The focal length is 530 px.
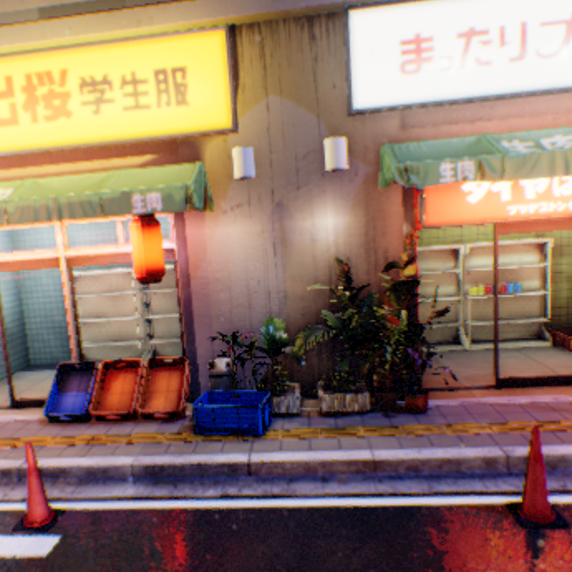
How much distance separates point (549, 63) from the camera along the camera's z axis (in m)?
7.29

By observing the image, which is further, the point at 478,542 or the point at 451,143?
the point at 451,143

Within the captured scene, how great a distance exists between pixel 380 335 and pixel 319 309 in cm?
97

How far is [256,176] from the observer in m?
7.70

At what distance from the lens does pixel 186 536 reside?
15.7ft

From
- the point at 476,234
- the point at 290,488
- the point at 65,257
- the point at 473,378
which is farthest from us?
the point at 476,234

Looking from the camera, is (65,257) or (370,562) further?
(65,257)

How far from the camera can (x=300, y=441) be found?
636 cm

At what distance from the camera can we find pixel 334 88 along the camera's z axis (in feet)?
24.8

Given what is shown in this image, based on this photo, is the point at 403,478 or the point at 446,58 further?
the point at 446,58

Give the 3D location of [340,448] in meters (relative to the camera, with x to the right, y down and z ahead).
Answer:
(0.61, 1.89, 6.12)

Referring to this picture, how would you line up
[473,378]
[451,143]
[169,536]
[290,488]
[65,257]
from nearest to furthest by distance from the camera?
1. [169,536]
2. [290,488]
3. [451,143]
4. [65,257]
5. [473,378]

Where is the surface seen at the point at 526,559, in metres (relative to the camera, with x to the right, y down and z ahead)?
(1.90, 2.20, 4.33)

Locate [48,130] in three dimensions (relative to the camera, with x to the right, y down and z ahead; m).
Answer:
(-3.47, -2.25, 7.54)

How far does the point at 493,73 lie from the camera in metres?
7.32

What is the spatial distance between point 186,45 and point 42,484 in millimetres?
5889

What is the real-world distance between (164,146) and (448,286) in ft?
20.0

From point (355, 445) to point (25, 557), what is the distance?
363cm

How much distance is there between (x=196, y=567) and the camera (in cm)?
430

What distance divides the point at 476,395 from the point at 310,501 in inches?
138

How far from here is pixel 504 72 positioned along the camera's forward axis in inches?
288

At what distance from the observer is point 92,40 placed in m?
7.45

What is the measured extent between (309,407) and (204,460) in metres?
2.11
